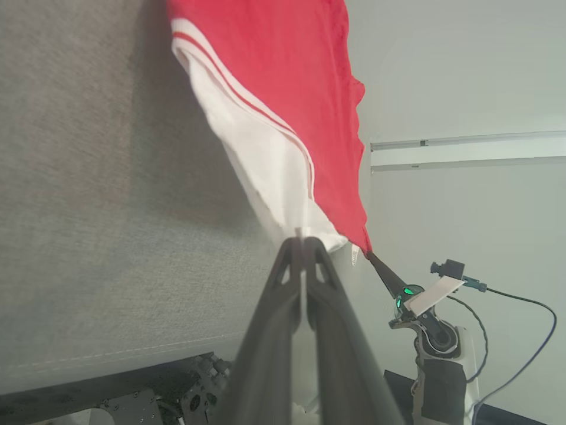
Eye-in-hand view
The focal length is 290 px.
How far away from the viewer does the spot at pixel (160, 191) sit?
Looks like 0.170 m.
What is the distance between the camera and the spot at pixel (48, 91)?
0.118 m, roughly.
what is distance of the spot at pixel (150, 245) to the camera
0.170 m, roughly.
